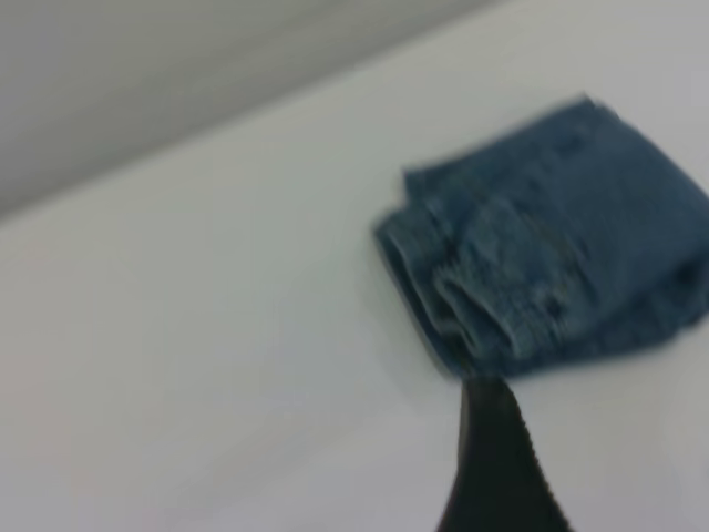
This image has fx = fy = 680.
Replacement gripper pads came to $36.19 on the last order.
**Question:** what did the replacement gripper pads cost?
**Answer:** $36.19

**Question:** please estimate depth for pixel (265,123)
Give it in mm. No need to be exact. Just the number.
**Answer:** 721

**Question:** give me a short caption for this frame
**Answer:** Dark blue cloth on a white surface

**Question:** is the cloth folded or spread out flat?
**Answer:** Folded, a bit rumpled

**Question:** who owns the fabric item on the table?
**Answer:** Can't tell who owns it from a photo.

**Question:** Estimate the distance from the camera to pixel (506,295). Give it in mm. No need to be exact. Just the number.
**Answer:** 503

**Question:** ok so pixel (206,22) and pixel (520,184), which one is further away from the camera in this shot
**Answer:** pixel (206,22)

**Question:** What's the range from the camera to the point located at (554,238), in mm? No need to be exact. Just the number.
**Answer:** 556

